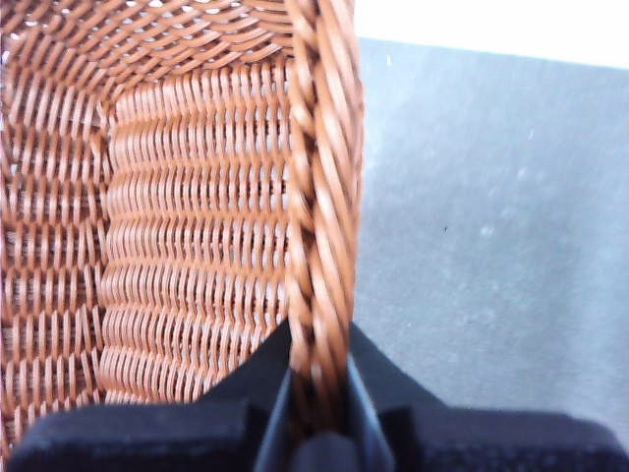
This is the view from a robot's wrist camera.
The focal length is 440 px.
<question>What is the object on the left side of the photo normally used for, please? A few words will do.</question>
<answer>Holding or carrying things</answer>
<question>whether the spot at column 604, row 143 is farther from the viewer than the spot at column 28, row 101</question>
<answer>yes</answer>
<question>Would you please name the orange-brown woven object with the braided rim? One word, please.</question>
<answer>Basket</answer>
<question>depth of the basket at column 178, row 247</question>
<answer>213 mm</answer>
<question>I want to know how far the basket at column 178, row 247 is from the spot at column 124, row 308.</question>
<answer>47 mm</answer>
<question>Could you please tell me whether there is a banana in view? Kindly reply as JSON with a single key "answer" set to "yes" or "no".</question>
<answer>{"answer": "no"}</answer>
